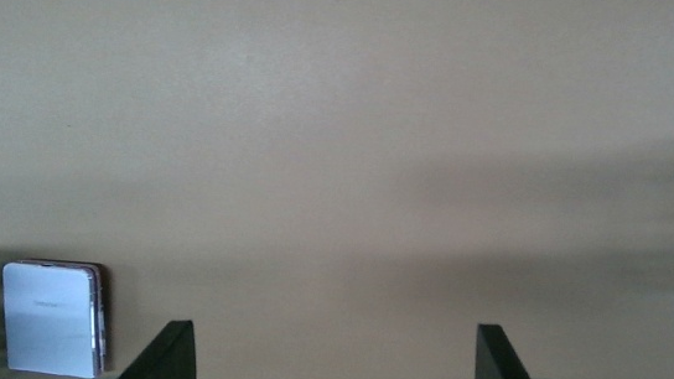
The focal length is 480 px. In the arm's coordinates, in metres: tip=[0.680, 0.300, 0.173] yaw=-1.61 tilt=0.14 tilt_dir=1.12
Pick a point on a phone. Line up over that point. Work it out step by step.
Phone: pixel (51, 296)
Where the gripper would land: (386, 230)
Error right in the image ≈ -0.251 m
Error up in the image ≈ -0.050 m
Image right, in the arm's axes = (cos(yaw), sin(yaw)) = (cos(-1.61), sin(-1.61)) = (-0.039, -0.999)
Image up, in the arm's axes = (-sin(yaw), cos(yaw)) = (0.999, -0.039)
Move = error right * image right + error up * image up = -0.251 * (-0.039, -0.999) + (-0.050) * (0.999, -0.039) = (-0.040, 0.253) m
New position = tip + move = (0.680, 0.300) + (-0.040, 0.253) = (0.640, 0.553) m
Length of the move = sqrt((-0.040)^2 + 0.253^2) = 0.256 m
Lined up before the move (within 0.02 m)? 0.256 >= 0.02, so no
